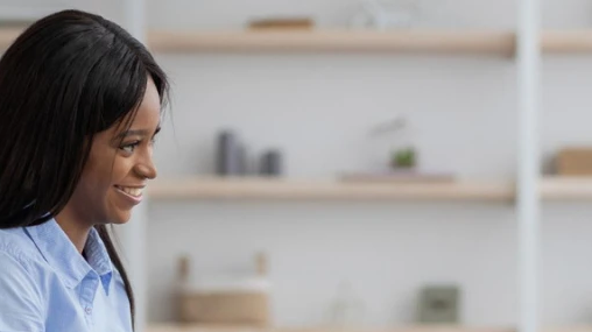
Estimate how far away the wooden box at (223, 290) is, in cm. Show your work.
Edge pixels: (175, 289), (271, 289)
Real size ≈ 24.9 cm
Apparent size = 271 - 175 = 96 px
Focal length ≈ 2870 px
Distance from the camera = focal length × real size / apparent size = 2870 × 24.9 / 96 = 744.4 cm
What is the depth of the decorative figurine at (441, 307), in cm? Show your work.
Edge pixels: (416, 304), (460, 304)
Real size ≈ 11.9 cm
Apparent size = 460 - 416 = 44 px
Distance from the camera = focal length × real size / apparent size = 2870 × 11.9 / 44 = 776.2 cm
